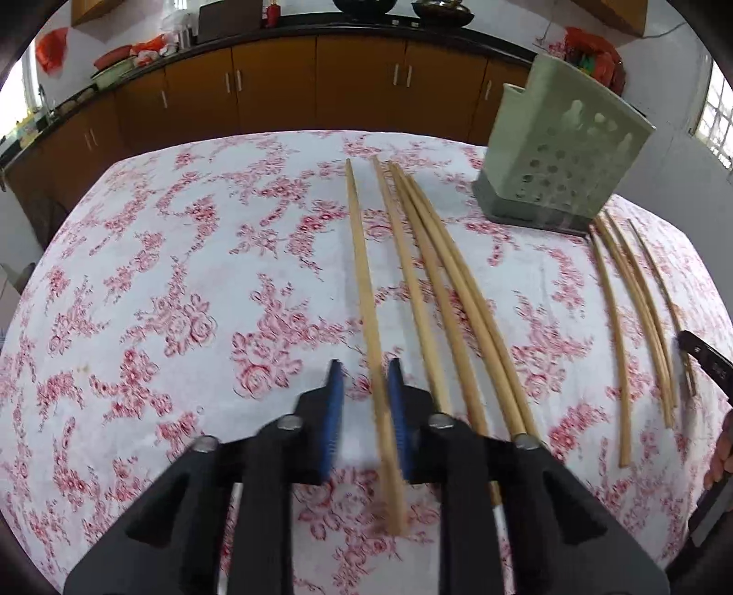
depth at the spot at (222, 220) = 0.19 m
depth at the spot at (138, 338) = 0.13 m
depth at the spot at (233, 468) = 0.06 m
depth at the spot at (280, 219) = 0.19 m
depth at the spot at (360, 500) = 0.10 m
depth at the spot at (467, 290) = 0.16 m
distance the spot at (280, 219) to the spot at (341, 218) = 0.04 m
